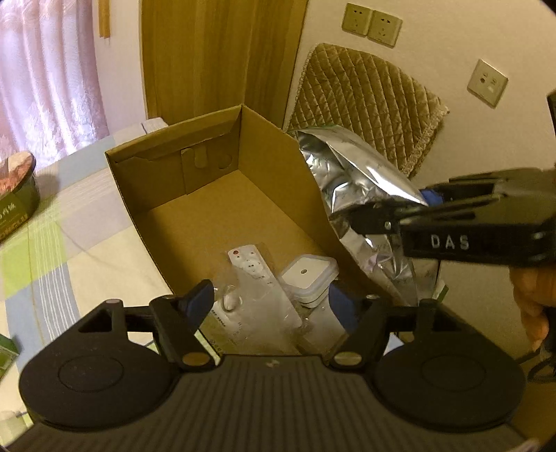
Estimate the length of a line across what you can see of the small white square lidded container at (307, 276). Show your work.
Real span ≈ 6.5 cm
Opposite edges: (291, 296), (329, 257)
Apparent span = √((329 − 291)² + (296 − 257)²) = 54 px
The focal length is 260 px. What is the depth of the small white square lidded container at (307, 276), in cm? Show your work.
Distance = focal length × real span ÷ apparent span = 260 × 6.5 ÷ 54 = 31.3 cm
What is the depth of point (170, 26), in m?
0.412
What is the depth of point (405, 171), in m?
0.577
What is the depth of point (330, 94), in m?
0.656
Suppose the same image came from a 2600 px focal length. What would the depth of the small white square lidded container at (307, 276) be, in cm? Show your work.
Distance = focal length × real span ÷ apparent span = 2600 × 6.5 ÷ 54 = 313.0 cm
